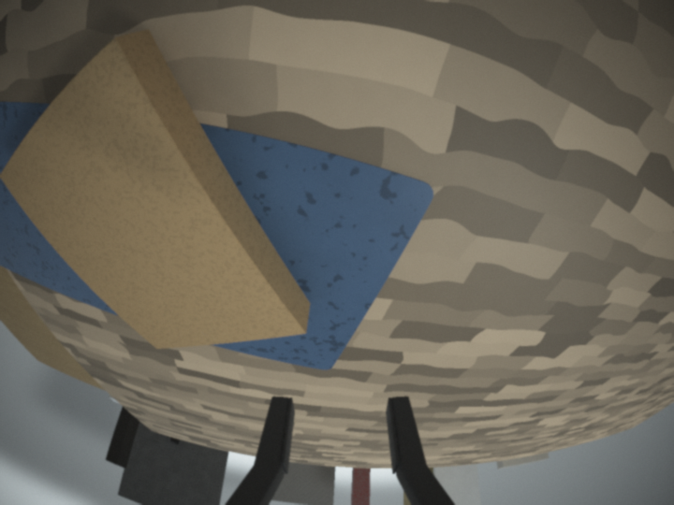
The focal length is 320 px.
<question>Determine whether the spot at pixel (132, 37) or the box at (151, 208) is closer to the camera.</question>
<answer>Pretty sure it's the spot at pixel (132, 37).</answer>
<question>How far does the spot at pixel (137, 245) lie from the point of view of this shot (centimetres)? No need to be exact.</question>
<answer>About 17 cm.</answer>
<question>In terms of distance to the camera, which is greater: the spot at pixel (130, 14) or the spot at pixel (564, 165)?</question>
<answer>Probably the spot at pixel (564, 165).</answer>
